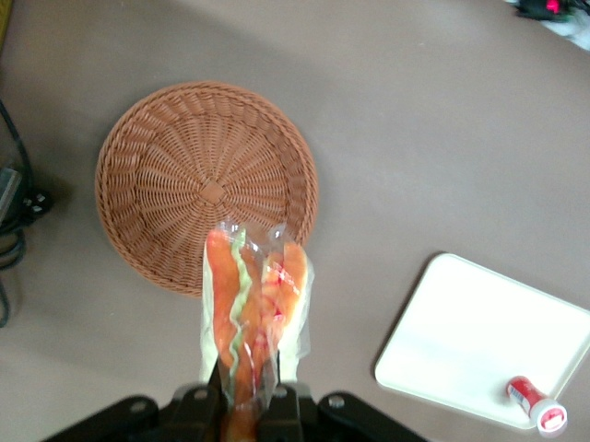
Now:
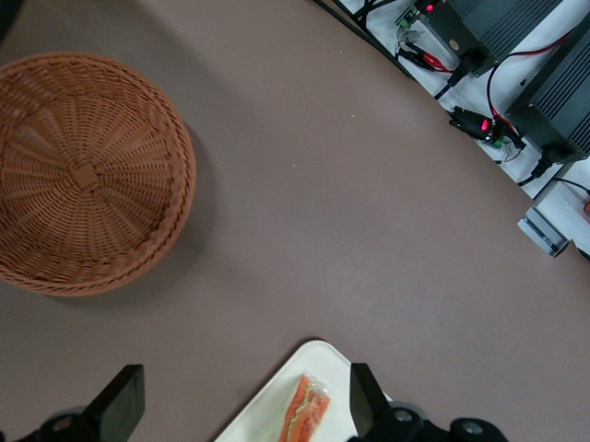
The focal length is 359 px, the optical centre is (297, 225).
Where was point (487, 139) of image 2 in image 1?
[555, 17]
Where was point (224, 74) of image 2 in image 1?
[291, 48]
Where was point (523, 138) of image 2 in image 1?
out of view
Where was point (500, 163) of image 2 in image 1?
[570, 37]
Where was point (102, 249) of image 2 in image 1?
hidden
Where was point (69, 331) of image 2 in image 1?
hidden
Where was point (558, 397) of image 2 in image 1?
out of view
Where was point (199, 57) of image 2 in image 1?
[263, 40]
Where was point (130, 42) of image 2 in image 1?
[195, 50]
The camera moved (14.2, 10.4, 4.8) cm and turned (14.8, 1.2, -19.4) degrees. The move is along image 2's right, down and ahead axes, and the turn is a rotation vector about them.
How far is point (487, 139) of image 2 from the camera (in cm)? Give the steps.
Same point in image 1: (555, 17)
Lens distortion: small
Without the rotation = (555, 17) rotated by (-14.8, -1.2, 19.4) degrees = (560, 211)
Disparity in x = 560 - 487 = 73 px
Pixels from centre = 560 - 297 = 263 px
Depth = (focal length * move right - pixels from centre * move ahead) / disparity = (359 * 14.2 - 263 * 4.8) / 73 = (5097.8 - 1262.4) / 73 = 3835.4 / 73 = 52.5 cm
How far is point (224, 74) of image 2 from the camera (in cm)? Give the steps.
Same point in image 1: (291, 48)
Lens distortion: small
Without the rotation = (291, 48) rotated by (-14.8, -1.2, 19.4) degrees = (324, 157)
Disparity in x = 324 - 224 = 100 px
Pixels from centre = 324 - 297 = 27 px
Depth = (focal length * move right - pixels from centre * move ahead) / disparity = (359 * 14.2 - 27 * 4.8) / 100 = (5097.8 - 129.6) / 100 = 4968.2 / 100 = 49.7 cm
